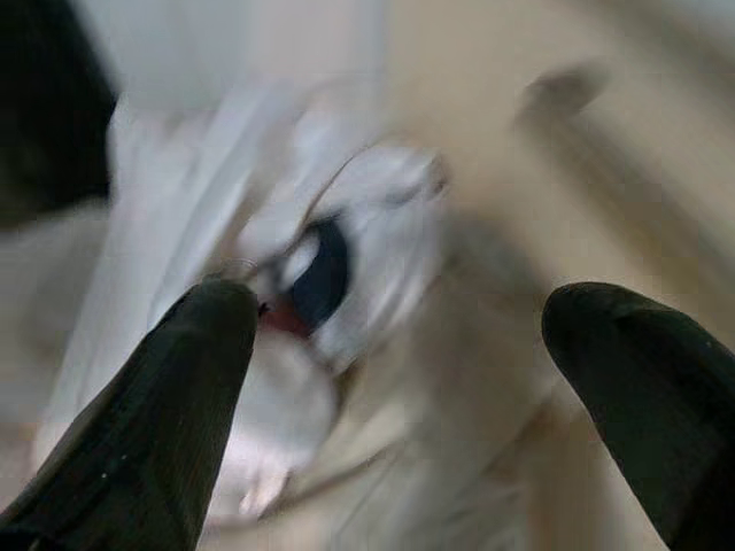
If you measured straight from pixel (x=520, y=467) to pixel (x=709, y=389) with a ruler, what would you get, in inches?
About 7.3 inches
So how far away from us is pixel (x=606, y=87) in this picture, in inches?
About 7.5 inches
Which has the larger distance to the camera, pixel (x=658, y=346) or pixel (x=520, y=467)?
Pixel (x=520, y=467)
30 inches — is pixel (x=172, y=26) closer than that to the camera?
Yes
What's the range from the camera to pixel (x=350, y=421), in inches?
About 8.9 inches
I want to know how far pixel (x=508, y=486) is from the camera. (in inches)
About 8.9 inches
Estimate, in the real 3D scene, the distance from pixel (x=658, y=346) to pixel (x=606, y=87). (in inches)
About 6.2 inches
